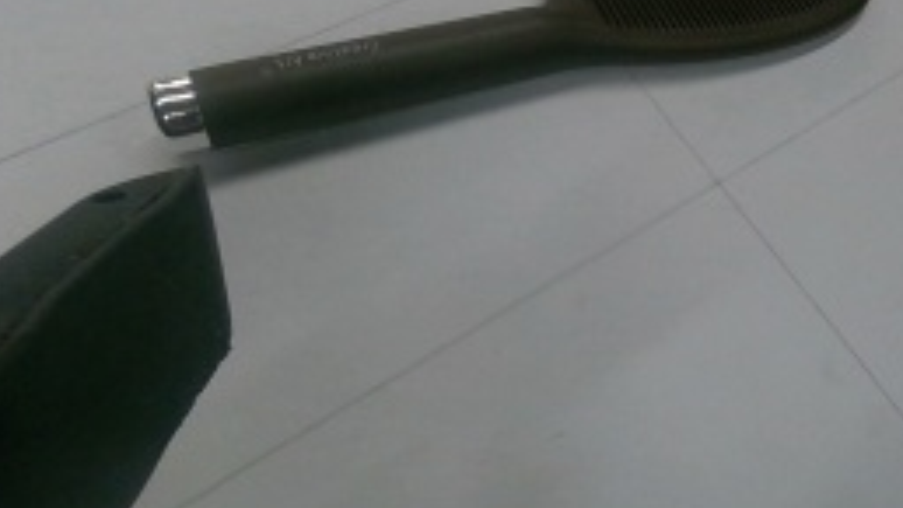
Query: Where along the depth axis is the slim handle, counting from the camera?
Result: 0.184 m
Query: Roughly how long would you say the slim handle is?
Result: 0.100 m
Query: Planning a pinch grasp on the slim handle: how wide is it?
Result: 0.018 m
